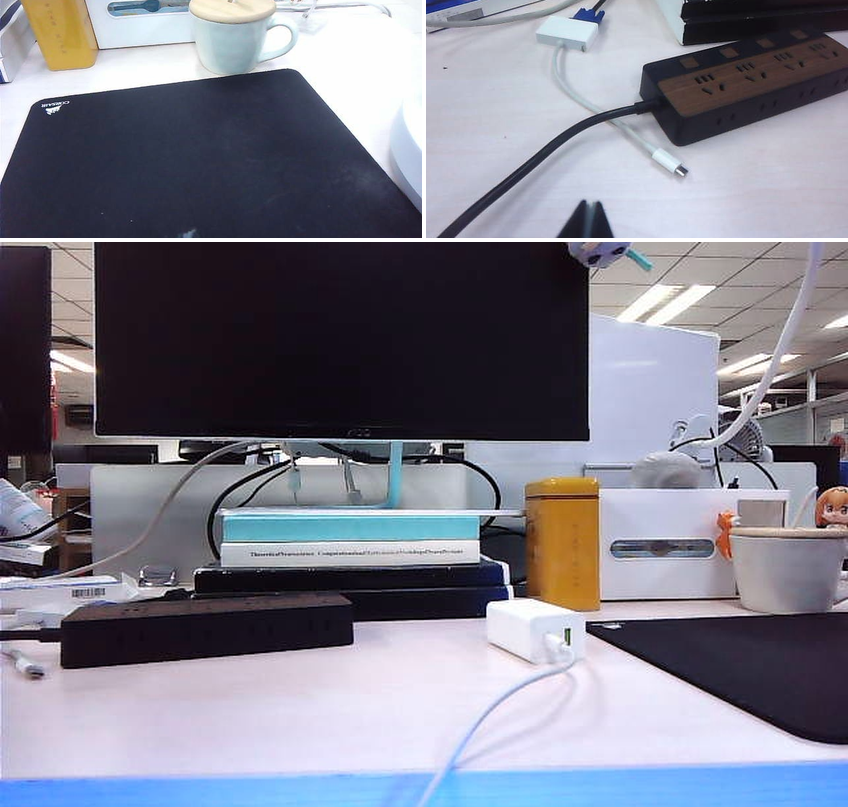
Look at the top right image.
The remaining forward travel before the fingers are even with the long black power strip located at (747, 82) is 16.9 centimetres.
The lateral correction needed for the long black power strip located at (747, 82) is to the right.
